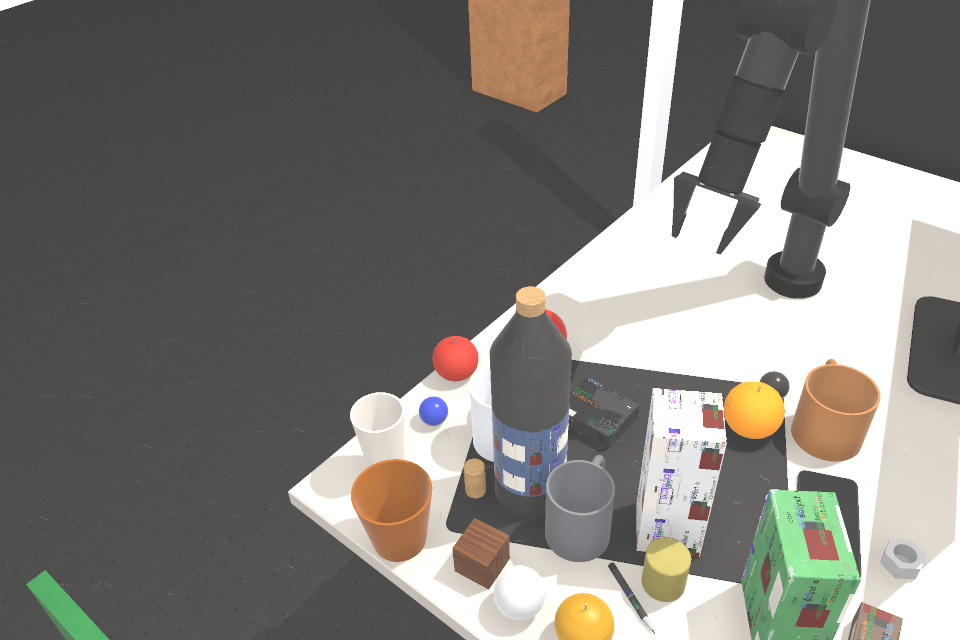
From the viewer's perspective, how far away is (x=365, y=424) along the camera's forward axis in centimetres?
105.4

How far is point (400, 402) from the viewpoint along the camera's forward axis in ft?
3.37

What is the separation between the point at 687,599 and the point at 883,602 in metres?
0.21

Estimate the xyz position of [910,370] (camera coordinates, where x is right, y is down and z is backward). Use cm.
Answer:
(60.0, 7.0, -116.8)

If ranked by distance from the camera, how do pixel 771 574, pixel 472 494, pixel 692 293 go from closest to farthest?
pixel 771 574 → pixel 472 494 → pixel 692 293

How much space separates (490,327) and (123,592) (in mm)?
1080

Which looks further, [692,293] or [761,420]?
[692,293]

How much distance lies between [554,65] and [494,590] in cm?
272.9

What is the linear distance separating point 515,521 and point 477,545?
0.292ft

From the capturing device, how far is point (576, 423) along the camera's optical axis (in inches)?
43.52

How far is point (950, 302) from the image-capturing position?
1.27 metres

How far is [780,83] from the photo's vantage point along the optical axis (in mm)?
849

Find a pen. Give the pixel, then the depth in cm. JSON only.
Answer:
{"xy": [630, 595], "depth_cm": 92.6}

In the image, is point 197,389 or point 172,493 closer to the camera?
point 172,493

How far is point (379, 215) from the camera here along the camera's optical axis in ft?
9.28

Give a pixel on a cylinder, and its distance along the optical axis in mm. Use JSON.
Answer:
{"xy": [666, 569], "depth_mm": 895}

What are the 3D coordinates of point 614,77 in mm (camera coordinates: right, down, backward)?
(570, -1027, -3552)

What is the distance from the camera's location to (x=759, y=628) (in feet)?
2.81

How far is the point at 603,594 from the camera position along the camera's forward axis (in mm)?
937
